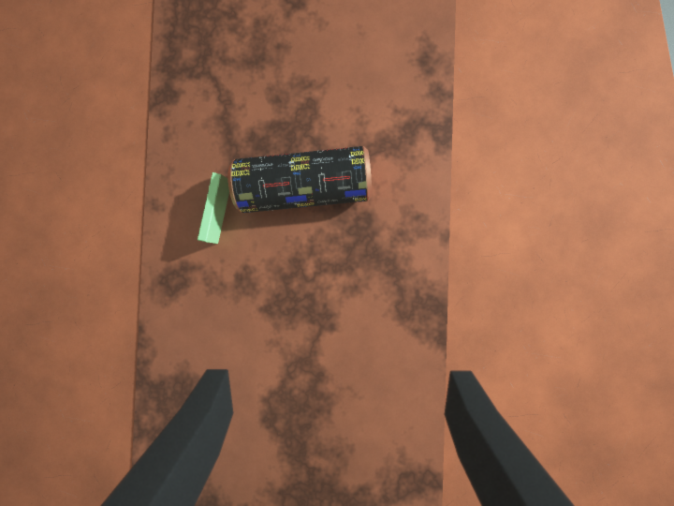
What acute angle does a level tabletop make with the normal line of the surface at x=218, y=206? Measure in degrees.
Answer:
1°
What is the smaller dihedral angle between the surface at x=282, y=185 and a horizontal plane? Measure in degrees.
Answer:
19°
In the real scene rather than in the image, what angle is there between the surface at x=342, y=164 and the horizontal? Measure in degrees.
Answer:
11°
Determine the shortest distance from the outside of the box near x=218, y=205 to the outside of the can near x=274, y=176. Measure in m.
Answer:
0.011 m
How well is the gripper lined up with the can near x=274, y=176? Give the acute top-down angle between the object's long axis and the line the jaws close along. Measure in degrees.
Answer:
5°
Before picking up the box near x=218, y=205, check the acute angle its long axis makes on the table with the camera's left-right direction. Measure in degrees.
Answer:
78°
